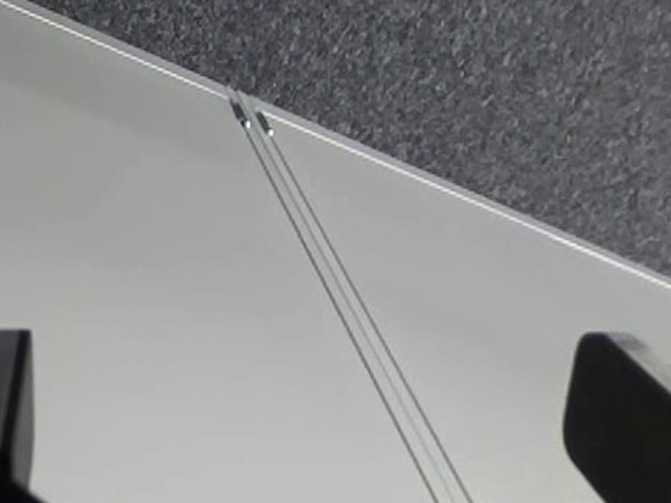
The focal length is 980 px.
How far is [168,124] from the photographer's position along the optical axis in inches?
48.89

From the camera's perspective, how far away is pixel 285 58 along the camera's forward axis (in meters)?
1.497

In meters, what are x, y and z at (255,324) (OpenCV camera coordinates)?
(-0.076, 0.068, 0.930)

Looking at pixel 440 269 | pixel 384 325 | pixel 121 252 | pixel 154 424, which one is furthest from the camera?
pixel 440 269

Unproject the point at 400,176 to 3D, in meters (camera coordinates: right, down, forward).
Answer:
(0.097, -0.121, 1.647)

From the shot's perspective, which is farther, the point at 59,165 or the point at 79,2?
the point at 79,2

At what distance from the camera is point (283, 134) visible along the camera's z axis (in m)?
1.475

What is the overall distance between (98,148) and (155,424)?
44.1cm

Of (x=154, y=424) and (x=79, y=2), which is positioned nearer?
(x=154, y=424)

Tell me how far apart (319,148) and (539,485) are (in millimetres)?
675

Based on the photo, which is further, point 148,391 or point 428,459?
point 428,459

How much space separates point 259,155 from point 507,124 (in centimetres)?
53.1

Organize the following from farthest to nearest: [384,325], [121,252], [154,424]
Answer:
[384,325] → [121,252] → [154,424]

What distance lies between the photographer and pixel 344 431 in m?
0.864

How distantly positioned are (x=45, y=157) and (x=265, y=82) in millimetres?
598

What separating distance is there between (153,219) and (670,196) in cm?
120.3

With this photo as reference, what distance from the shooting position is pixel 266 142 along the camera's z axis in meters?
1.393

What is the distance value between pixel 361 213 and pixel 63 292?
2.131ft

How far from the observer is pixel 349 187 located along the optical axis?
1440 mm

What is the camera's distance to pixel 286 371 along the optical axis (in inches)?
35.08

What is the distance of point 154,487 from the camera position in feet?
2.141

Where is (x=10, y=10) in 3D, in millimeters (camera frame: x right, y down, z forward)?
(-428, -324, 1259)

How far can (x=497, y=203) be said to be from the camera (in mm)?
1807
